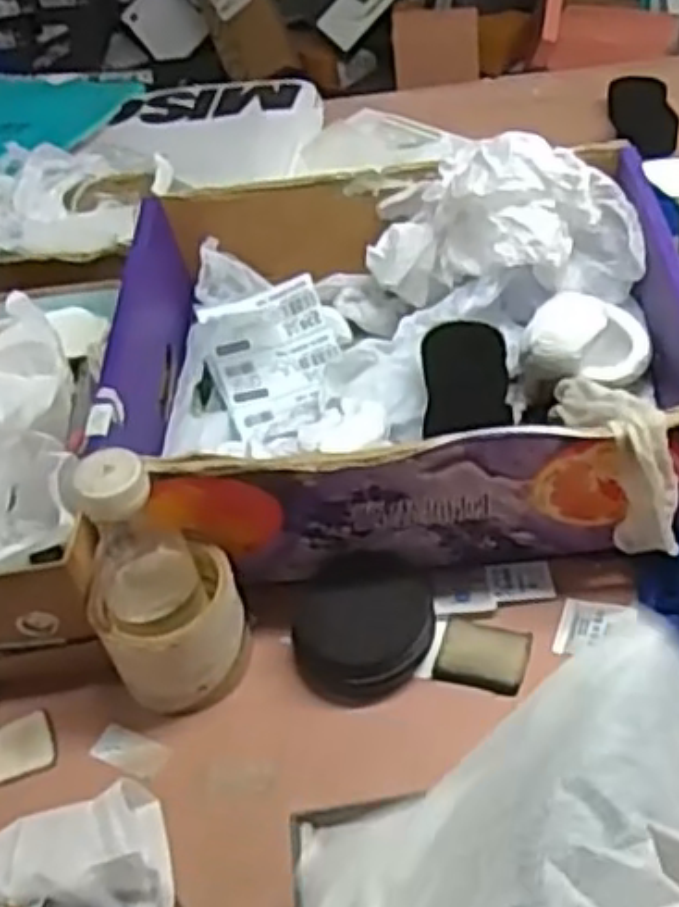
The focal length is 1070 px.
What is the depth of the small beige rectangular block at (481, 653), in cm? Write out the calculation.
Edge pixels: (439, 647), (527, 668)
Real size ≈ 6.0 cm
Size in pixels = √((527 - 439)² + (668 - 647)²) = 90 px
Depth = focal length · real size / size in pixels = 1070 · 6.0 / 90 = 71.3 cm
